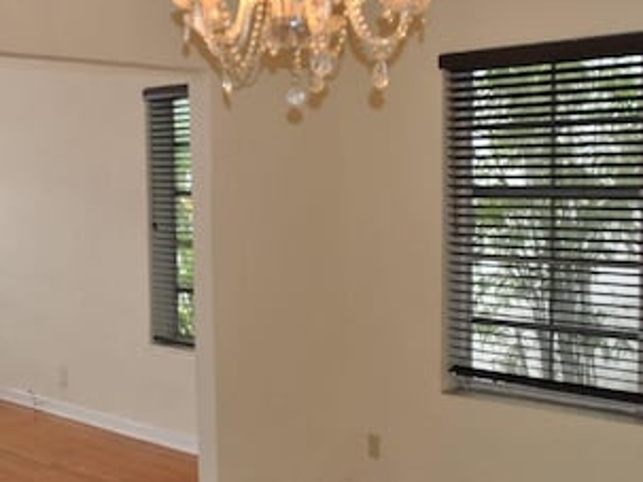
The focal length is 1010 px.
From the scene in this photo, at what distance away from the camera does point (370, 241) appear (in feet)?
15.6

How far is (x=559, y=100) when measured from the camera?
4174 millimetres

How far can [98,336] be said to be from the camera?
617cm

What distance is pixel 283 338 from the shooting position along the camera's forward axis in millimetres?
4623

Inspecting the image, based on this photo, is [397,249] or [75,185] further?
[75,185]

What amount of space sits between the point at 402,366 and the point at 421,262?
1.64 ft

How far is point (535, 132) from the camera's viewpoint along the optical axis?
426 cm

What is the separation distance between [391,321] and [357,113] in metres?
0.99

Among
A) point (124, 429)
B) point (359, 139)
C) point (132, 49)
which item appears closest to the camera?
point (132, 49)

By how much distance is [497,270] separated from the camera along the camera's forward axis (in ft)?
14.5

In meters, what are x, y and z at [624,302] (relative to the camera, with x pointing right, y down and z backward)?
(1.18, 0.24, -4.07)

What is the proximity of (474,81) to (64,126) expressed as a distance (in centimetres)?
292

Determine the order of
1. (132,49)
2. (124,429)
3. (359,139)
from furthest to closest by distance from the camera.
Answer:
(124,429)
(359,139)
(132,49)

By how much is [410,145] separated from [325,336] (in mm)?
984

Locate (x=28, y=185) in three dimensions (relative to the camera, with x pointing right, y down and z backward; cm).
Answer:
(-194, -37, -658)

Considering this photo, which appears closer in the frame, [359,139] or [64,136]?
[359,139]

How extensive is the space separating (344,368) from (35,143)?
9.37 ft

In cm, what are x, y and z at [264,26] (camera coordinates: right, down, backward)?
(-14, -51, -243)

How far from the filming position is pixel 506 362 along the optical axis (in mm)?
4448

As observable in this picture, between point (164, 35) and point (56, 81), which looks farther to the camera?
point (56, 81)

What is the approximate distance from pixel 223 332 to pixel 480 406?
117 centimetres

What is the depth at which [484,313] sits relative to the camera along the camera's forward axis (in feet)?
14.7

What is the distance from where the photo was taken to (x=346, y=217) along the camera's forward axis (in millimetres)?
4840
